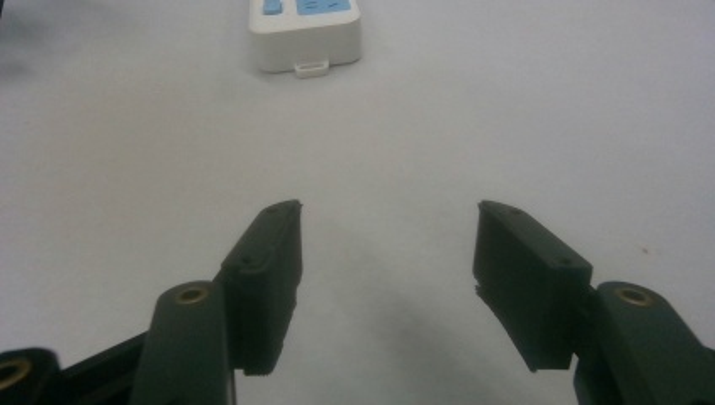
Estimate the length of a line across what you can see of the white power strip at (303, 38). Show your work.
Real size ≈ 6.8 cm
Endpoints: (252, 38), (360, 38)
Apparent size = 360 − 252 = 108 px
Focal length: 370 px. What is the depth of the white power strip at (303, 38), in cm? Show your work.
Distance from the camera = focal length × real size / apparent size = 370 × 6.8 / 108 = 23.3 cm
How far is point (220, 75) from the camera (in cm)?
24.5
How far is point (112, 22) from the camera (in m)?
0.299
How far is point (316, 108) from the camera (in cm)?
21.8
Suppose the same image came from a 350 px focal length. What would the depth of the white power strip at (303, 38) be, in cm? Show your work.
Distance from the camera = focal length × real size / apparent size = 350 × 6.8 / 108 = 22.0 cm
